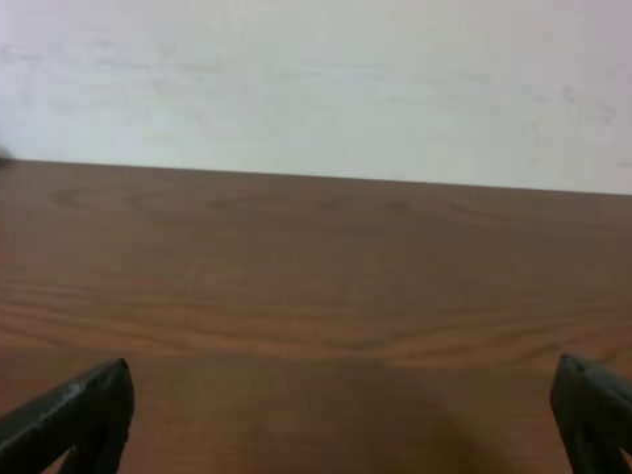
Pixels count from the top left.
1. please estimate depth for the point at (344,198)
about 557 mm
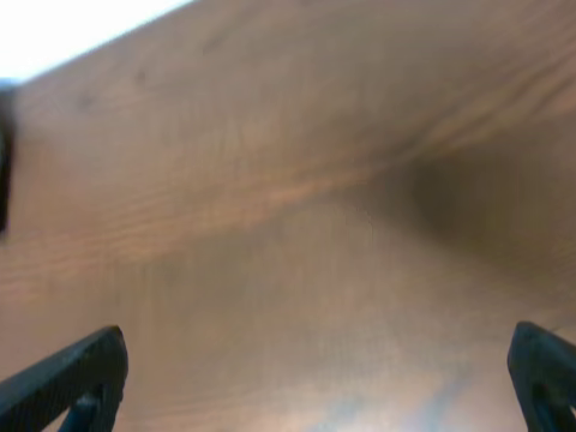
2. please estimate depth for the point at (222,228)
about 398 mm
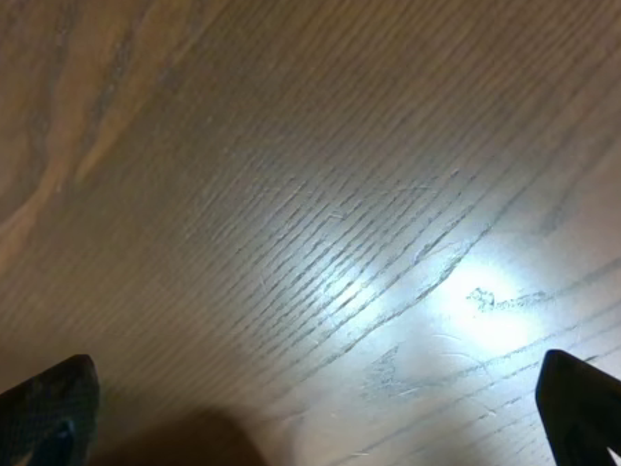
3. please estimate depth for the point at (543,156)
about 202 mm
